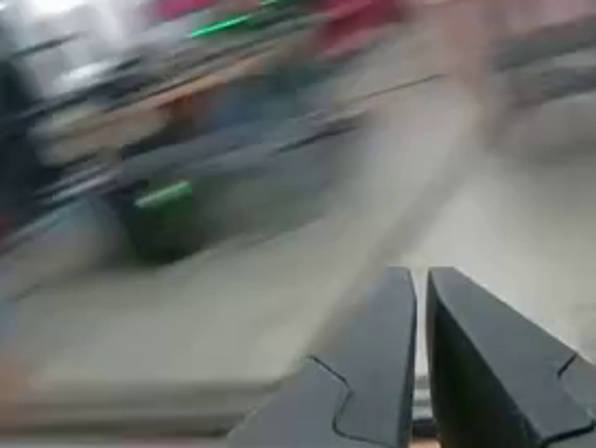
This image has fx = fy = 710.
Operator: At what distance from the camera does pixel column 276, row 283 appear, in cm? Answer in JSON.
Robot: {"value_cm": 282}
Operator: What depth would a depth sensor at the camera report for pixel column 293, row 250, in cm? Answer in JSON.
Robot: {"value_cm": 307}
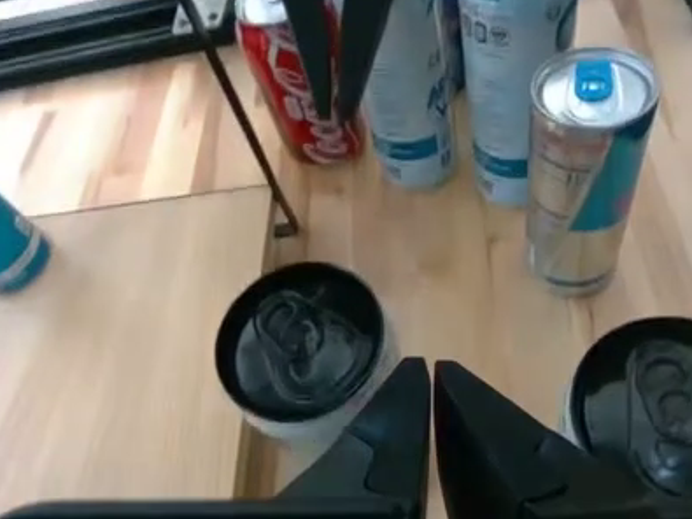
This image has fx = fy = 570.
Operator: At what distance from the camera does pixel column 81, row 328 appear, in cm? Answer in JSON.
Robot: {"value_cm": 34}
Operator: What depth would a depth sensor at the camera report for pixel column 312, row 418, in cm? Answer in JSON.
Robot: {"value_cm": 16}
